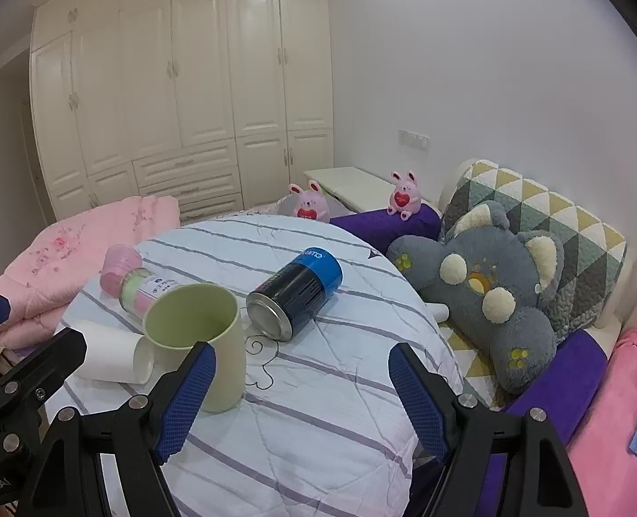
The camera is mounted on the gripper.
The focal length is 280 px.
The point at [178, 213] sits 1.4 metres from the camera.
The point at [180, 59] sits 1.4 metres from the camera.
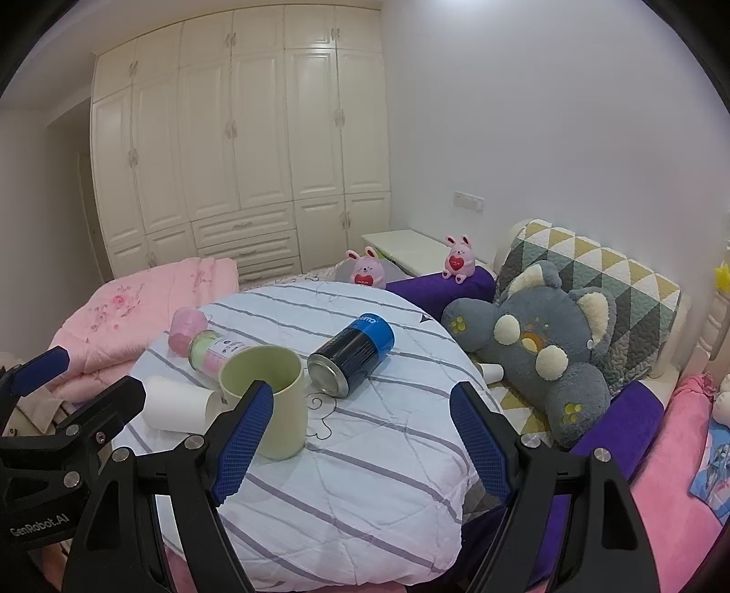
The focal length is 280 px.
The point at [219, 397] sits 0.3 metres from the camera.
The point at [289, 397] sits 0.2 metres from the camera.
